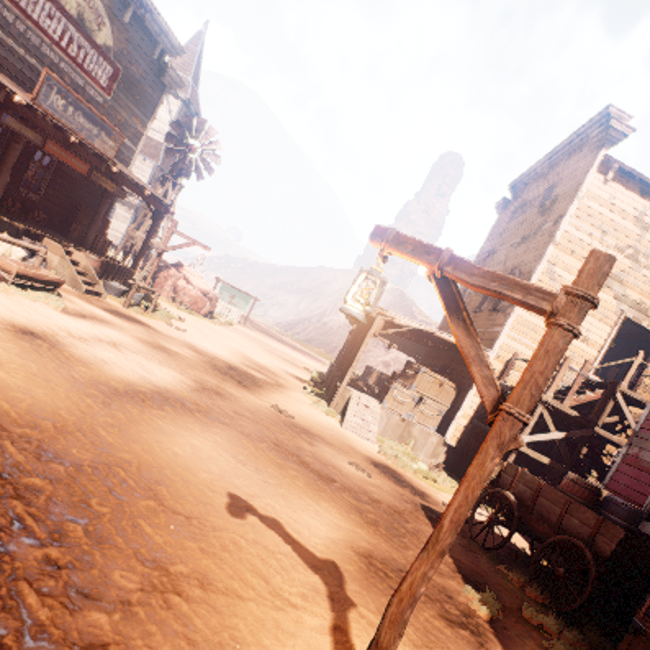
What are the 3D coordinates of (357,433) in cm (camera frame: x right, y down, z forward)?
(95, 320, 1491)

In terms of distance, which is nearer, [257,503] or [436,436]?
[257,503]

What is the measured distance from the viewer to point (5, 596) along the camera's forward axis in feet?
9.25

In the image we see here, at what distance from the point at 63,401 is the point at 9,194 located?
505 inches

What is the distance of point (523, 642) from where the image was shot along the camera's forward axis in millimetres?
5718

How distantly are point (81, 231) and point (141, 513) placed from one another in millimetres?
16064

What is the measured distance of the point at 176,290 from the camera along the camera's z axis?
2816 cm

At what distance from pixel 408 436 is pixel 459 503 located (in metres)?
14.0

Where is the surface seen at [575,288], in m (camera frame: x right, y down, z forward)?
(1.57, -0.21, 3.31)

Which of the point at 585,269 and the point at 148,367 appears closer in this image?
the point at 585,269

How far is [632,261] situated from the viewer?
17121mm

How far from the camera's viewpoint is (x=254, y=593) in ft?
13.2

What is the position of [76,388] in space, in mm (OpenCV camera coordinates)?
(-3294, 883, 6940)

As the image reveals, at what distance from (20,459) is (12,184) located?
48.1ft

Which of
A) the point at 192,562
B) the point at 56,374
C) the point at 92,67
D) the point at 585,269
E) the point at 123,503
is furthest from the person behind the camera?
the point at 92,67

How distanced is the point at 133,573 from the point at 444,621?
3.50 meters

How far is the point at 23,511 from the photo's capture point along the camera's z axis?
3681 mm

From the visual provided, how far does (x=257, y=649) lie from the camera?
3362mm

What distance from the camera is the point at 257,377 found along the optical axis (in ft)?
54.8

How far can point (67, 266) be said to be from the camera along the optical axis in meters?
15.4

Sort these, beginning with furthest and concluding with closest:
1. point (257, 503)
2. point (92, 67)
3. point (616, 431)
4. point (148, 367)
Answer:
point (92, 67), point (616, 431), point (148, 367), point (257, 503)

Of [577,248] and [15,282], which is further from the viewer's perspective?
[577,248]

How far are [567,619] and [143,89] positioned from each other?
20.5 m
